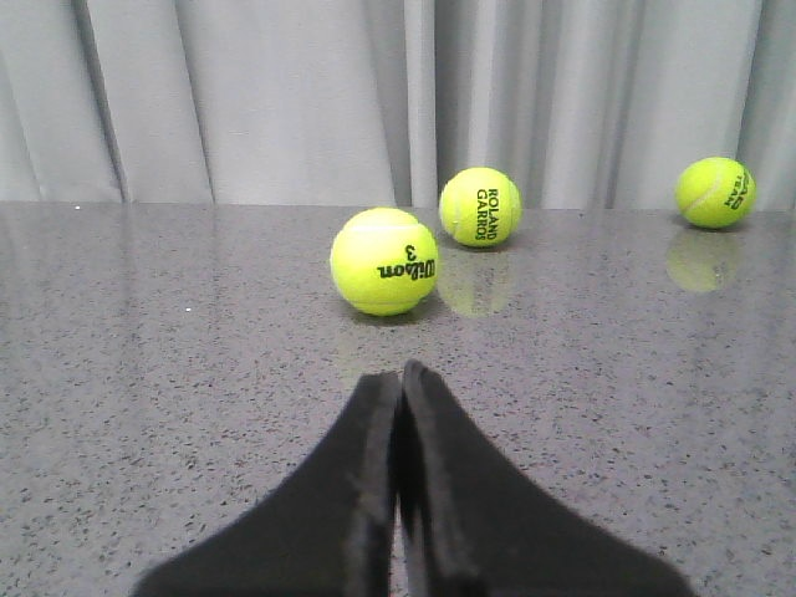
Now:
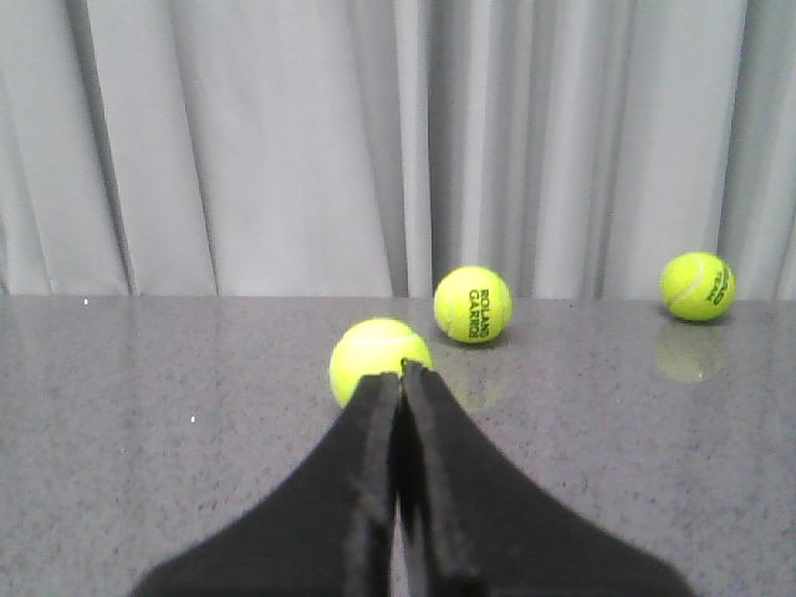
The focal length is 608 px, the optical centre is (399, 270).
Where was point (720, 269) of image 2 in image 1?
[740, 173]
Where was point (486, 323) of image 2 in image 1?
[494, 225]
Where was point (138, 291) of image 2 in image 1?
[131, 198]
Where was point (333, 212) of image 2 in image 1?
[334, 114]
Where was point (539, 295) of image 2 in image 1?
[548, 205]
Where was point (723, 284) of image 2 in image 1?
[743, 188]
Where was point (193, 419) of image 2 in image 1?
[189, 309]
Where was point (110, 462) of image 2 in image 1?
[102, 345]
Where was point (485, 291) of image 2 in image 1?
[494, 191]
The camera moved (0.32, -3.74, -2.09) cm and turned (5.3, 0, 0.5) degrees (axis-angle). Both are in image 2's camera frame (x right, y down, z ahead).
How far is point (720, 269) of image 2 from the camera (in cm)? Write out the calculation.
Match in image 1: (740, 173)
Lens distortion: small
With the camera's turn undone = (740, 173) rotated by (-5.3, 0, -0.5) degrees = (736, 227)
Parallax in y = 227 - 269 = -42 px
Pixels from centre = 227 - 270 = -43 px
Depth = (focal length * move down - pixels from centre * move ahead) / parallax = (608 * (-3.74) - (-43) * (-2.09)) / (-42) = (-2273.92 - 89.87) / (-42) = -2363.79 / (-42) = 56.3 cm
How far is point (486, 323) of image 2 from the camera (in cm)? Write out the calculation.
Match in image 1: (494, 225)
Lens distortion: small
With the camera's turn undone = (494, 225) rotated by (-5.3, 0, -0.5) degrees = (494, 280)
Parallax in y = 280 - 323 = -43 px
Pixels from centre = 280 - 270 = 10 px
Depth = (focal length * move down - pixels from centre * move ahead) / parallax = (608 * (-3.74) - 10 * (-2.09)) / (-43) = (-2273.92 - (-20.9)) / (-43) = -2253.02 / (-43) = 52.4 cm
